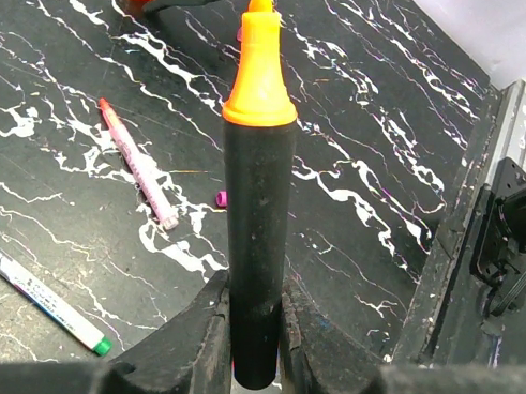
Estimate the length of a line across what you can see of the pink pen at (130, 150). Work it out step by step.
Actual span ≈ 10.6 cm
Opposite edges: (102, 98), (173, 227)
Span in the image = √((173 - 102)² + (227 - 98)²) = 147 px
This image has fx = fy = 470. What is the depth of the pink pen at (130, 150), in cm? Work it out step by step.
Distance = focal length · actual span / span in the image = 470 · 10.6 / 147 = 33.9 cm
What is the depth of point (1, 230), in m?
0.268
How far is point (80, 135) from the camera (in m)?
0.316
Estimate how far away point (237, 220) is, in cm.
10.6
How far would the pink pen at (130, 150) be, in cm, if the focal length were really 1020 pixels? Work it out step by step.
Distance = focal length · actual span / span in the image = 1020 · 10.6 / 147 = 73.6 cm
